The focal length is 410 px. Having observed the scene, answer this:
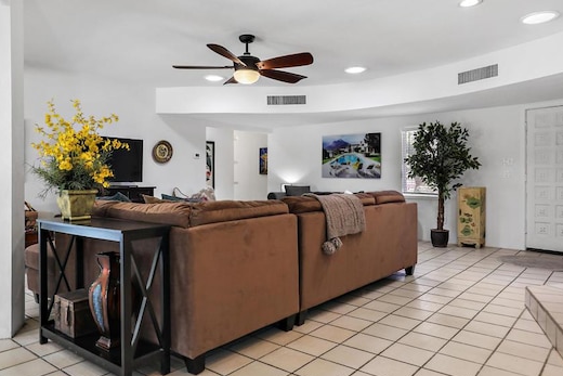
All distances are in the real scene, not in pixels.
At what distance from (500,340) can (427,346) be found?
1.79ft

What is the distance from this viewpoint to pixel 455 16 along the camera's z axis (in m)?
3.87

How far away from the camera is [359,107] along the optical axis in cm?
654

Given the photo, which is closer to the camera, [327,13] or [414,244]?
[327,13]

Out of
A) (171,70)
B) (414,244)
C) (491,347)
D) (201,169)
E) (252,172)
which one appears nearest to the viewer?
(491,347)

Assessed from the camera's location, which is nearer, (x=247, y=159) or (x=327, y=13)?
(x=327, y=13)

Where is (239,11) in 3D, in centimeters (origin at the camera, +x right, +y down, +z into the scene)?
(-38, -160, 365)

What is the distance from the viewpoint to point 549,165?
6044 mm

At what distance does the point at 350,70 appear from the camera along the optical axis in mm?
5775

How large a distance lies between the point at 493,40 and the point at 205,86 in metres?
4.20

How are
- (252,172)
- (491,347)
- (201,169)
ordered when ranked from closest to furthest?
1. (491,347)
2. (201,169)
3. (252,172)

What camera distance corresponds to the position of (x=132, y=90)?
651 centimetres

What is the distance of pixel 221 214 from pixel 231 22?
2.26 meters

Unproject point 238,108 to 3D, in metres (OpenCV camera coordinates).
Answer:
(-0.73, -1.34, 6.85)

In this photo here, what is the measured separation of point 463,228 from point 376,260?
3.15 m

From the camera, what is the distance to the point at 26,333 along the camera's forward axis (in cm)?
285

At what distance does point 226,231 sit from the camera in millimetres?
2459

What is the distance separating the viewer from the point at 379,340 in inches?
112

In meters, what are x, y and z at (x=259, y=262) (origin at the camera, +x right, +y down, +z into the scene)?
(-0.15, 0.49, 2.69)

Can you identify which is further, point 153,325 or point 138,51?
point 138,51

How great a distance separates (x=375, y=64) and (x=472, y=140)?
2310 mm

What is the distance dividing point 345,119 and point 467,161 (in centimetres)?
237

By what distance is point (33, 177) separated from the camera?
5244 millimetres
